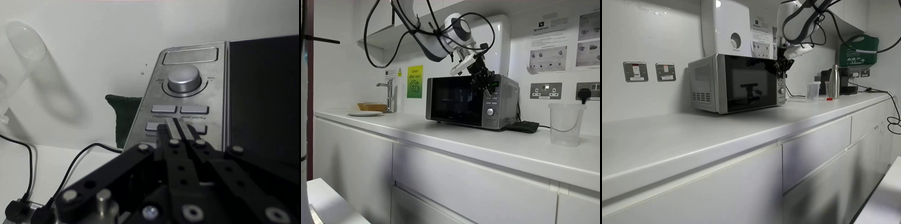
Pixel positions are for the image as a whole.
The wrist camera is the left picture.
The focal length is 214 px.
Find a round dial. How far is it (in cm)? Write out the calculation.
Location: (183, 76)
Edges: (167, 82), (200, 75)
Span in pixels = sqrt((200 - 167)**2 + (82 - 75)**2) = 34 px
Physical span ~ 3.1 cm
Depth = focal length * physical span / span in pixels = 214 * 3.1 / 34 = 19.5 cm
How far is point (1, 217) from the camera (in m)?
0.552
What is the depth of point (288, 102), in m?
0.170
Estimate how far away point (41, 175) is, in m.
0.604
